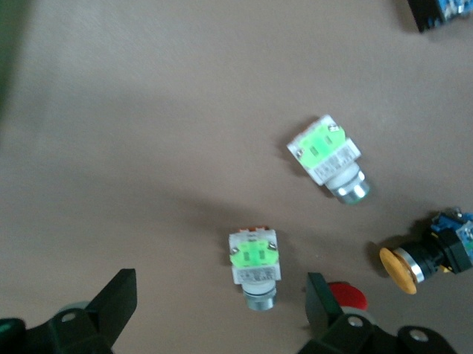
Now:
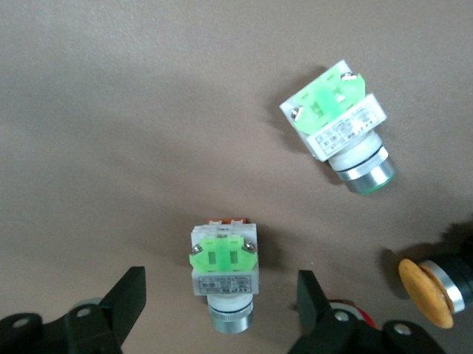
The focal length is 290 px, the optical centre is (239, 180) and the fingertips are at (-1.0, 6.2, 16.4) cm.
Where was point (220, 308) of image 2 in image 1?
[252, 292]
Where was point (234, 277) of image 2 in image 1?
[262, 269]
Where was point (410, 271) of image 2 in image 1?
[386, 256]
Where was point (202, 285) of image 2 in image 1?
[240, 276]
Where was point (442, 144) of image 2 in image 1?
[403, 165]
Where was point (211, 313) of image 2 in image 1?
[245, 296]
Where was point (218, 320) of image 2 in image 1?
[251, 300]
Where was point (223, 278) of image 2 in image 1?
[255, 270]
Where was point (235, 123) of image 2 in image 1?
[255, 158]
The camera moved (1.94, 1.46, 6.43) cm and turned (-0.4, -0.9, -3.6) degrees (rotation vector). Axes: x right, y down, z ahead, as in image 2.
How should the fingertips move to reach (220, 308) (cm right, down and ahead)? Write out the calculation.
In image 1: (252, 292)
Lens distortion: small
With the camera's turn undone = (252, 292) rotated by (0.4, 0.9, 3.6) degrees = (250, 290)
Parallax in x = 250 − 220 = 30 px
Pixels from centre = 250 − 239 = 11 px
Depth = (focal length × move right − pixels from centre × move ahead) ÷ parallax = (290 × 1.94 − 11 × 6.43) ÷ 30 = (562.6 − 70.73) ÷ 30 = 491.87 ÷ 30 = 16.4 cm
Right of the camera = (x − centre x) × depth ÷ focal length = (220 − 239) × 16.4 ÷ 290 = -1.1 cm
Down from the camera = (y − centre y) × depth ÷ focal length = (308 − 180) × 16.4 ÷ 290 = 7.2 cm
Offset = (right, down, depth) − fingertips = (-1.1, 7.2, 16.4) − (-1.0, 6.2, 16.4) = (-0.1, 1.0, 0.0) cm
Between the fingers? maybe
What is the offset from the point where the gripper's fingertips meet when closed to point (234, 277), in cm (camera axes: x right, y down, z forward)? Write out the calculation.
In image 1: (262, 269)
Lens distortion: small
With the camera's turn undone = (262, 269) rotated by (0.4, 0.9, 3.6) degrees = (261, 268)
Parallax in x = 261 − 234 = 27 px
Pixels from centre = 261 − 239 = 22 px
Depth = (focal length × move right − pixels from centre × move ahead) ÷ parallax = (290 × 1.94 − 22 × 6.43) ÷ 27 = (562.6 − 141.46) ÷ 27 = 421.14 ÷ 27 = 15.6 cm
Right of the camera = (x − centre x) × depth ÷ focal length = (234 − 239) × 15.6 ÷ 290 = -0.3 cm
Down from the camera = (y − centre y) × depth ÷ focal length = (277 − 180) × 15.6 ÷ 290 = 5.2 cm
Offset = (right, down, depth) − fingertips = (-0.3, 5.2, 15.6) − (-1.0, 6.2, 16.4) = (0.7, -1.0, -0.8) cm
Between the fingers? yes
